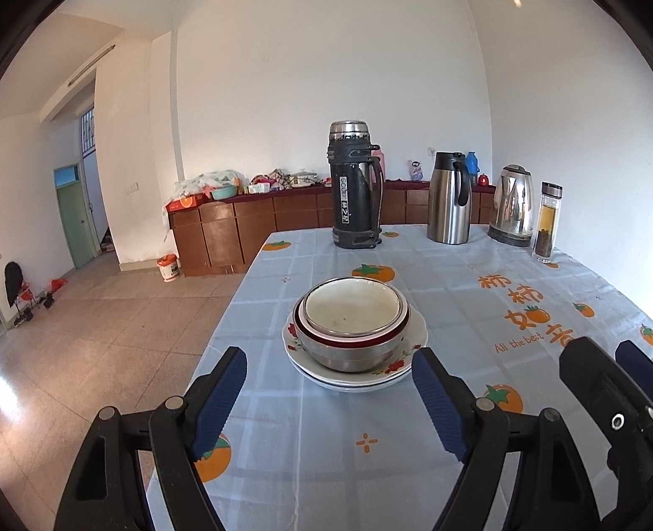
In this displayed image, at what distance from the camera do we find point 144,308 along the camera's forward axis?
6.818ft

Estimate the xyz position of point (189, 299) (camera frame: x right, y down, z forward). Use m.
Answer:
(-1.301, 0.305, 2.193)

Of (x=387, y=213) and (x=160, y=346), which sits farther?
(x=387, y=213)

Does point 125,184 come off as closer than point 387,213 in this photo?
No

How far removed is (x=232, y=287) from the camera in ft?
7.757

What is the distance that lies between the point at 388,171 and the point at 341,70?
123.3 centimetres

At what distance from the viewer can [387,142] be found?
95.44 inches

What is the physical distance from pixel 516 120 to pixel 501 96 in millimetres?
369

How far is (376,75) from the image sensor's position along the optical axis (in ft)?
6.975

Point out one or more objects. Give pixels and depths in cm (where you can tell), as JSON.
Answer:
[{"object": "plates", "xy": [411, 346]}, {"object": "bowls", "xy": [353, 324], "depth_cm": 25.0}]

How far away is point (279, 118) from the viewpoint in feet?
7.764

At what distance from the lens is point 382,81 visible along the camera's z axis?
2.154m

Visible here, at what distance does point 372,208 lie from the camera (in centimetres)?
64.5

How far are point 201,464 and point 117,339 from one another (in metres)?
2.252

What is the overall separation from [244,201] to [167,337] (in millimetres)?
1407

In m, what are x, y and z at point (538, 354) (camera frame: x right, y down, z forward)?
(0.306, 0.122, 0.261)

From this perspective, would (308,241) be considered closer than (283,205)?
Yes

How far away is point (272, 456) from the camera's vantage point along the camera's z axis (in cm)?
19.4
